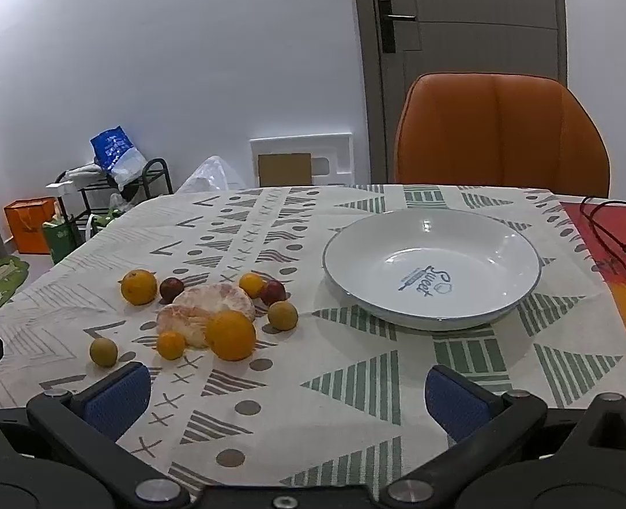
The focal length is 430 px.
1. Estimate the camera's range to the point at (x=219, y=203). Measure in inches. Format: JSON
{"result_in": 26.5}
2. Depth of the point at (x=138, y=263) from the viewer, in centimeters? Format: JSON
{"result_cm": 51.4}
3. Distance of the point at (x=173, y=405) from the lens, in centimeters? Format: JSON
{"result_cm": 29.8}
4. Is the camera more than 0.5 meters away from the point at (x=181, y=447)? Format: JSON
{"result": false}
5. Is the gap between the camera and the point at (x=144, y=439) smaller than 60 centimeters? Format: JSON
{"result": true}
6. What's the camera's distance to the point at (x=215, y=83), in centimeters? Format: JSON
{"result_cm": 182.9}
